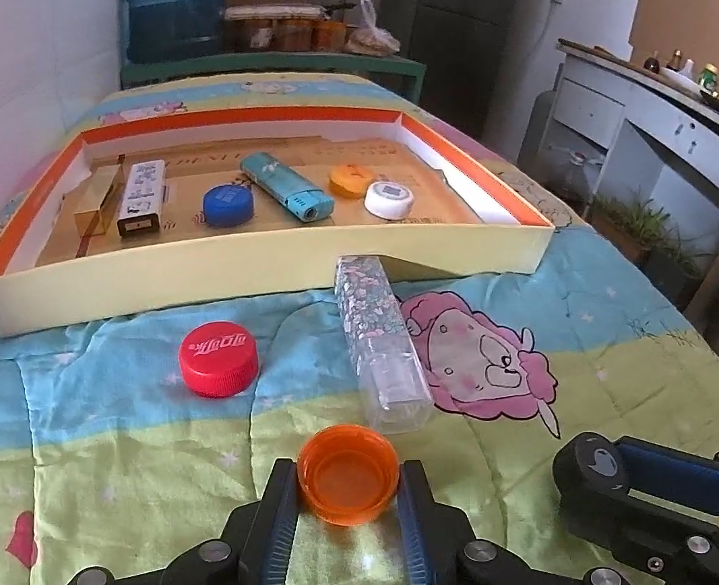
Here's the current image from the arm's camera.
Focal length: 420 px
1. Could you estimate how far point column 616, row 131 is from the camera?
roughly 112.7 cm
2. Depth comparison between point column 691, row 238 and point column 40, row 451: which is farther?
point column 691, row 238
3. Report the depth value at point column 383, row 335.
roughly 15.3 cm
4. what is distance between point column 40, row 451 and point column 616, row 131
roughly 153.3 cm
5. How far away does point column 174, row 500 sit from the point where this was shot?
roughly 10.8 cm
6. Depth reading at point column 377, row 353?
roughly 14.6 cm
7. Point column 62, row 452 is less than 5 cm from camera, true? Write 1 for yes and 0 for no.
0
8. Measure point column 174, row 500 to point column 691, row 238, straight line.
roughly 155.5 cm
